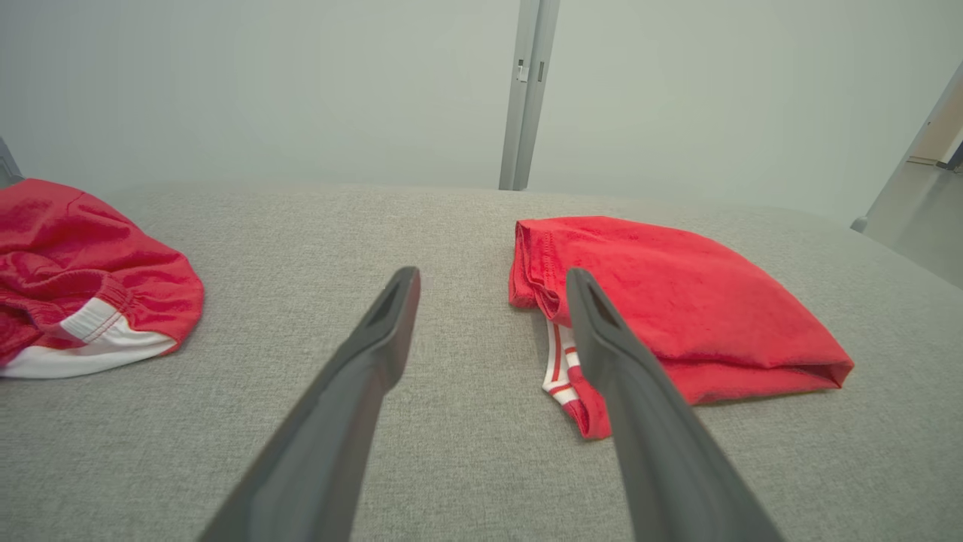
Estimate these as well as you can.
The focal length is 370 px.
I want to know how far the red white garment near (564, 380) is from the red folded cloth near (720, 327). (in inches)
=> 4.4
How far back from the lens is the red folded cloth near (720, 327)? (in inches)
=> 9.4
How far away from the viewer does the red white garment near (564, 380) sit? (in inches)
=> 8.9
